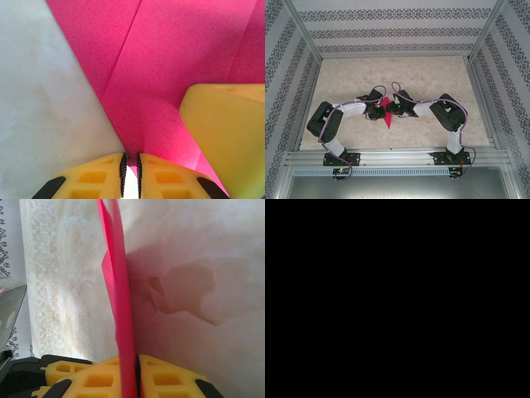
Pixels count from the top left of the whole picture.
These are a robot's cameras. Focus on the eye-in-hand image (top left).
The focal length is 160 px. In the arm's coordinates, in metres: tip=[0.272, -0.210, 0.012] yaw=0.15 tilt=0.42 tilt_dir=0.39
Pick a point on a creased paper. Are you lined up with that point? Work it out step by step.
Creased paper: pixel (165, 70)
Where the gripper would land: (131, 160)
Offset right in the image ≈ 0.015 m
Offset up in the image ≈ 0.051 m
Image right, in the arm's axes = (cos(yaw), sin(yaw)) = (cos(0.15), sin(0.15)) = (0.989, 0.149)
Image up, in the arm's axes = (-sin(yaw), cos(yaw)) = (-0.149, 0.989)
Move = offset right × image right + offset up × image up = 0.015 × (0.989, 0.149) + 0.051 × (-0.149, 0.989) = (0.007, 0.053) m
New position = tip + move = (0.272, -0.210) + (0.007, 0.053) = (0.279, -0.157) m
Distance to move = √(0.007² + 0.053²) = 0.053 m
Lined up (within 0.02 m)? 0.053 ≥ 0.02, so no
